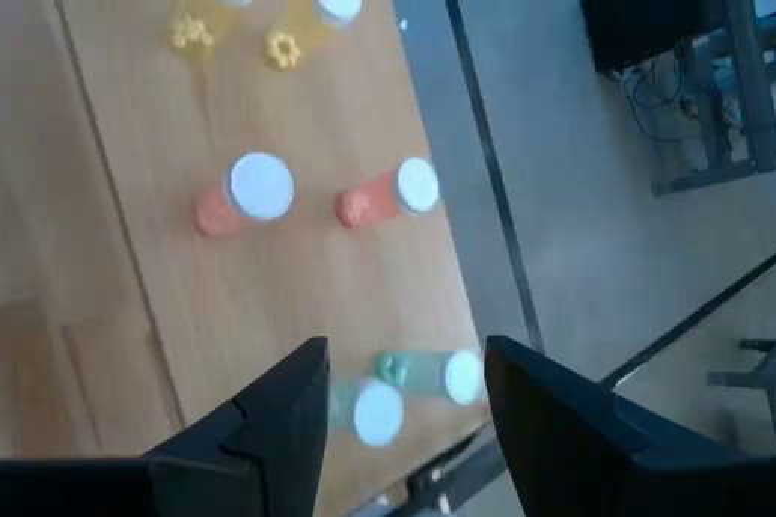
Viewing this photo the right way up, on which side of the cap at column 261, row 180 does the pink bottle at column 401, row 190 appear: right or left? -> right
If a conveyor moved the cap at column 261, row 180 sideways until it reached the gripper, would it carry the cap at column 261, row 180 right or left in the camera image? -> right
